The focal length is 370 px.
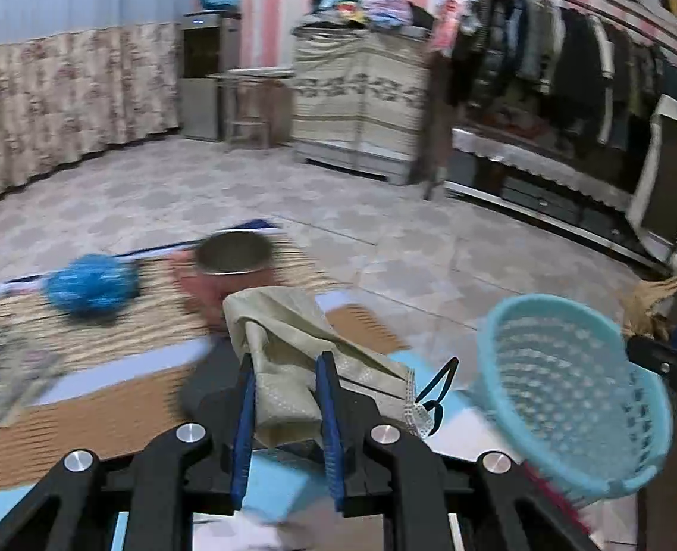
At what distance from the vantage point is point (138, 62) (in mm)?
2068

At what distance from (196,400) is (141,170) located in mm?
2169

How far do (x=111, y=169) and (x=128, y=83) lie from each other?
2.436 ft

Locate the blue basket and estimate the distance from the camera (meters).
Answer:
[567,390], 0.404 meters

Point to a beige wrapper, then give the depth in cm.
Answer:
(287, 348), 13.2 cm

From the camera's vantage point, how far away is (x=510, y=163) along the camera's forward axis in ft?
5.977

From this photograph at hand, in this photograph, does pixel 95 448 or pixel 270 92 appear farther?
pixel 270 92

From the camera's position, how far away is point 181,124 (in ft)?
8.714

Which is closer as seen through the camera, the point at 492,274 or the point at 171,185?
the point at 492,274

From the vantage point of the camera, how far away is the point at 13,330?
24.1cm

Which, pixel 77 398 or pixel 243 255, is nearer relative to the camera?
pixel 77 398

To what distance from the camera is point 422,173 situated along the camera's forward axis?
2.208 metres

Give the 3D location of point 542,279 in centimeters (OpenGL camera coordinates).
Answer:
(89.7, -1.6, -143.5)

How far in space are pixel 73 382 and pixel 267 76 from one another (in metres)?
2.380

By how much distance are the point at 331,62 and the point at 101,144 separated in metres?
1.697

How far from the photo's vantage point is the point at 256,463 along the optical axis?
0.216 m

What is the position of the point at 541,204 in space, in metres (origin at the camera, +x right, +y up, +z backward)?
(1.171, 0.397, -1.850)

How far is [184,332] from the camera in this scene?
0.303 metres

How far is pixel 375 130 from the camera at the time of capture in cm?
194.0
